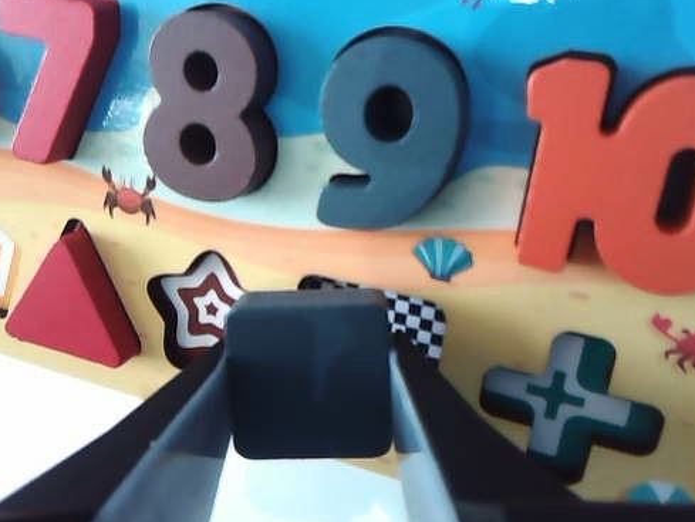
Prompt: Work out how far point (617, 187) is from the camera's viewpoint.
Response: The estimated depth of point (617, 187) from the camera is 11.1 cm.

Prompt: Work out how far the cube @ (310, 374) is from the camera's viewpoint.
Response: The estimated depth of the cube @ (310, 374) from the camera is 12.6 cm.

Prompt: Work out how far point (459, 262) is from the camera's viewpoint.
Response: The estimated depth of point (459, 262) from the camera is 13.2 cm.

